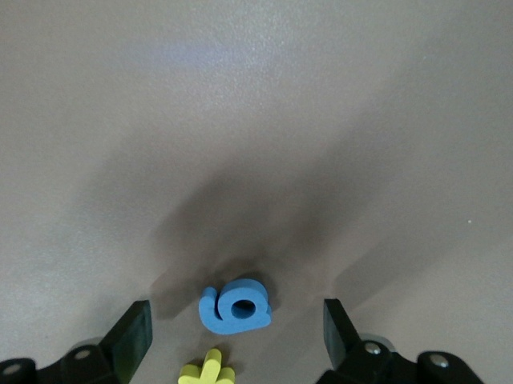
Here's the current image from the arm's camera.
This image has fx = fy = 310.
In the image from the wrist camera, what shift lines the gripper up on the yellow letter at (207, 371)? A rough figure will do. Reply in plain English. Answer "unknown" if you can't see it.
Answer:
The move is 1 centimeter left and 3 centimeters down.
is there a blue letter here
Answer:
Yes.
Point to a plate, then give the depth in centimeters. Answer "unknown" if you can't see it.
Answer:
unknown
